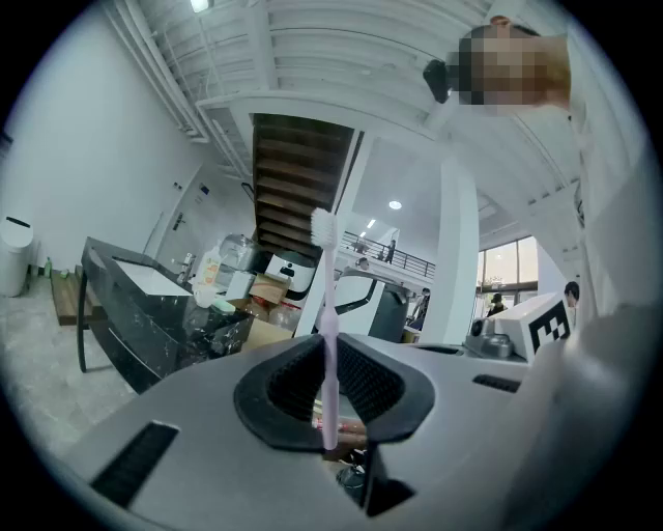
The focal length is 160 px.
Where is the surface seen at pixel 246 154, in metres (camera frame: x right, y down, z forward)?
(-1.499, -1.919, 2.221)

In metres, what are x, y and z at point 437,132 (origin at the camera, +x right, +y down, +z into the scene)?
(1.045, -1.289, 1.090)

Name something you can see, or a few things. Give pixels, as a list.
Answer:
- toothbrush (326,275)

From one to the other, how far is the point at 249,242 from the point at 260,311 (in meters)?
1.012

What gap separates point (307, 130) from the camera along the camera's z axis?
148.4 cm

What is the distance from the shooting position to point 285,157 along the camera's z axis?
70.22 inches

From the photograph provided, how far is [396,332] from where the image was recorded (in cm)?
121.5

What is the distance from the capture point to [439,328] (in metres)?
0.868

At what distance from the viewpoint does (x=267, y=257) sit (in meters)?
2.304

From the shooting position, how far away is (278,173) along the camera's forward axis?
1.953 meters

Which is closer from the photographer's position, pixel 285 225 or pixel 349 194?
pixel 349 194

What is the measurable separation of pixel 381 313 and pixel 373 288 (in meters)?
0.220

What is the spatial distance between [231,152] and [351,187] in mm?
2356

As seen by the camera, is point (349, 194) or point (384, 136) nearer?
point (349, 194)

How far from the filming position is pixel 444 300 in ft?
2.983

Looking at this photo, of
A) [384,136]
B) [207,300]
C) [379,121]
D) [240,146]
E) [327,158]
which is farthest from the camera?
[240,146]

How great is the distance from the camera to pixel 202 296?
53.0 centimetres

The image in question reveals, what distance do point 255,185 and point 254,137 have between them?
27.33 inches
